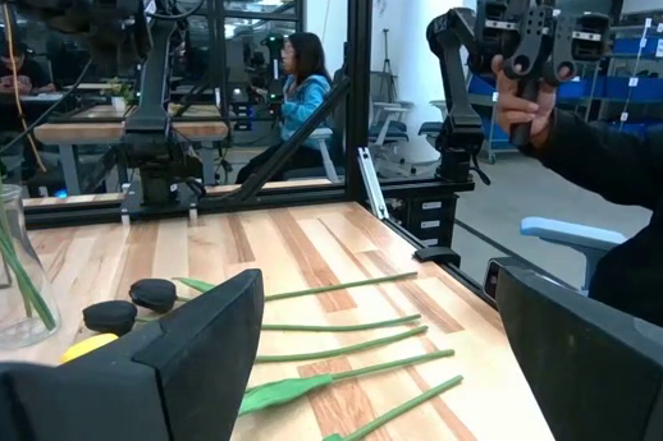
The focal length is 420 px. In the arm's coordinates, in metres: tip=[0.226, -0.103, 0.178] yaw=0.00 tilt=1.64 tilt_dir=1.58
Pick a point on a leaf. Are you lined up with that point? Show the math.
Leaf: at (274, 394)
Spot straight below the gripper: below the picture
Error right in the picture ≈ -0.066 m
Error up in the picture ≈ 0.188 m
Picture right, in the arm's axes = (cos(yaw), sin(yaw)) = (cos(0.00), sin(0.00)) = (1.000, 0.000)
Picture up, in the arm's axes = (-sin(yaw), cos(yaw)) = (0.000, 1.000)
Move = error right × picture right + error up × picture up = -0.066 × (1.000, 0.000) + 0.188 × (0.000, 1.000) = (-0.066, 0.188) m
Target = tip + move = (0.226, -0.103) + (-0.066, 0.188) = (0.160, 0.085) m
Distance to move = √((-0.066)² + 0.188²) = 0.199 m
Lined up (within 0.02 m)? 0.199 ≥ 0.02, so no
